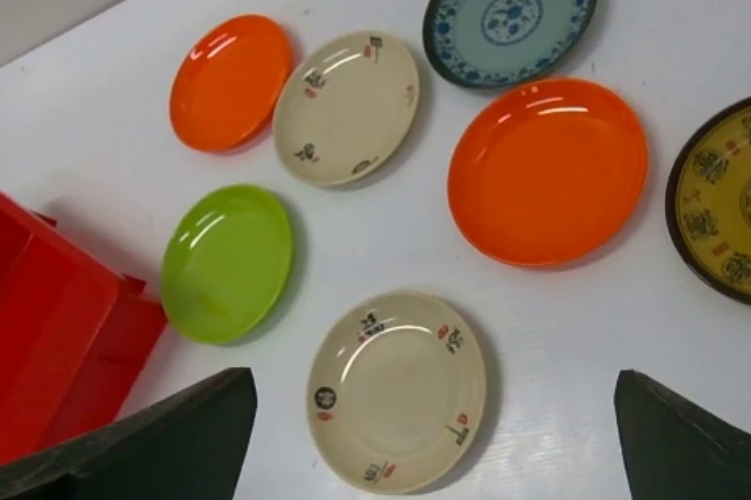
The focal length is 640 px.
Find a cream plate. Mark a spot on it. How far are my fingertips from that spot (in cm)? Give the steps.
Where the fingertips would meet: pixel (431, 386), depth ~ 14.9 cm
Cream plate: pixel (397, 381), depth ~ 49.1 cm
Forward = object depth - fingertip depth = 49.1 - 14.9 = 34.2 cm
Right of the fingertips ~ -4.0 cm
Down from the fingertips ~ 4.0 cm
Distance = sqrt(forward**2 + right**2 + down**2) = sqrt(34.2**2 + (-4.0)**2 + 4.0**2) = 34.7 cm
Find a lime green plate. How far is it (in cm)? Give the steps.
Pixel: (232, 248)
Opposite edges: (191, 336), (264, 190)
Span in the image = sqrt((264 - 191)**2 + (336 - 190)**2) = 163 px
Real span ~ 14.7 cm
Distance = focal length * real span / span in the image = 640 * 14.7 / 163 = 57.7 cm
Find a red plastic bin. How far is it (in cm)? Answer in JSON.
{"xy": [41, 337], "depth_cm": 65.9}
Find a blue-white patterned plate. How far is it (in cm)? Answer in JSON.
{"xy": [512, 8], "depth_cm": 52.8}
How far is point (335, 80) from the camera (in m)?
0.586
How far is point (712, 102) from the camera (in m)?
0.448
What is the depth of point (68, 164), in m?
0.718
